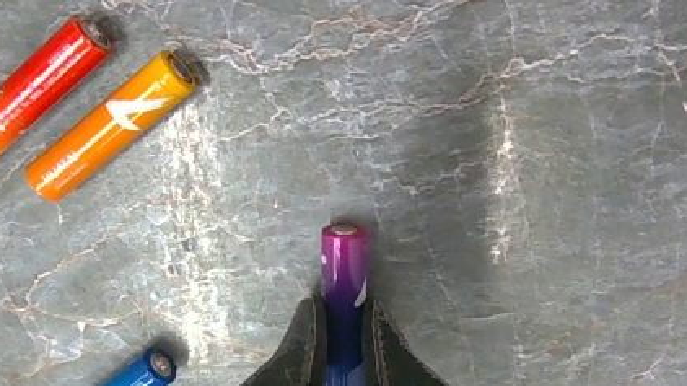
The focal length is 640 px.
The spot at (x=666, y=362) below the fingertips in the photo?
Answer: Yes.
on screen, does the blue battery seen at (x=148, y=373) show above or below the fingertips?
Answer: The blue battery seen at (x=148, y=373) appears below the fingertips in the 2D image.
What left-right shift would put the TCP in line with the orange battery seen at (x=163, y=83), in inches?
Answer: About 1.4 inches left, I think.
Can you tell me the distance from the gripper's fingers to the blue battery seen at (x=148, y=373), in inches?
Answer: 1.9 inches, roughly.
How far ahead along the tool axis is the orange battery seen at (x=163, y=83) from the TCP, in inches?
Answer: The orange battery seen at (x=163, y=83) is 1.0 inches ahead.
